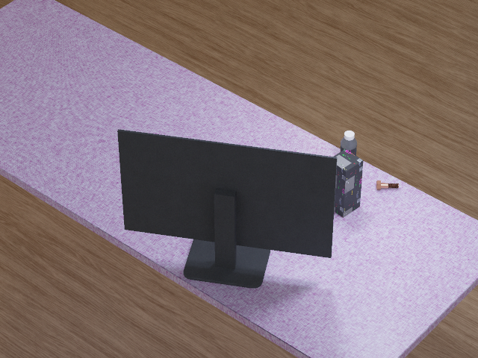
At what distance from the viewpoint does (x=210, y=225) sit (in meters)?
4.005

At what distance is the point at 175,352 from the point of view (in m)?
4.750

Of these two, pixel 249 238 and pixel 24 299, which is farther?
pixel 24 299

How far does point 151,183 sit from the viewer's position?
3.943 metres

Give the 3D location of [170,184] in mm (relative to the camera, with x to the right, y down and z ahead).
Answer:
(-182, 15, 3933)

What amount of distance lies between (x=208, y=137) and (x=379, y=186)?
557 millimetres

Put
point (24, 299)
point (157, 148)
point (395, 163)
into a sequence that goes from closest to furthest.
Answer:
point (157, 148) < point (24, 299) < point (395, 163)

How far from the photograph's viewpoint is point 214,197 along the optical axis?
3895mm

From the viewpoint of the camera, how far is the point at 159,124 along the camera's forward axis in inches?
178.82

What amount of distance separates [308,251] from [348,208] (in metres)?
0.280

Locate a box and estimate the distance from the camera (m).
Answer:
(348,183), 4.150 m

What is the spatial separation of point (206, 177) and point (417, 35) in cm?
235.9

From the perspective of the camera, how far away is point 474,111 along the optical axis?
5.662 meters

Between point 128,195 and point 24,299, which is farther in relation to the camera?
point 24,299

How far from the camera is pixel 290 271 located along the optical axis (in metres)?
4.067

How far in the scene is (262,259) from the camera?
160.93 inches

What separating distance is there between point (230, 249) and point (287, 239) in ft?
0.527

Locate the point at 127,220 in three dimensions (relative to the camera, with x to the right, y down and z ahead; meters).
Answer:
(-0.306, 0.114, 4.054)
